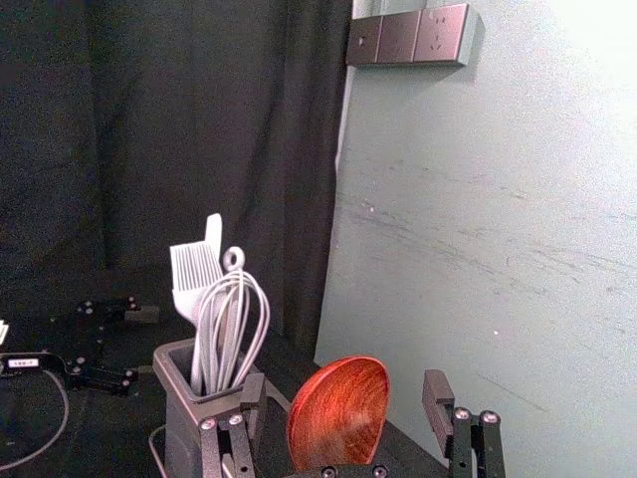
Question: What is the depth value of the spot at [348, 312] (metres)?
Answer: 0.973 m

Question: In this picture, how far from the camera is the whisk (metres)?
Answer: 0.269 m

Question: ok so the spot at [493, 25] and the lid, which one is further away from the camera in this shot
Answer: The camera can't see the lid from here.

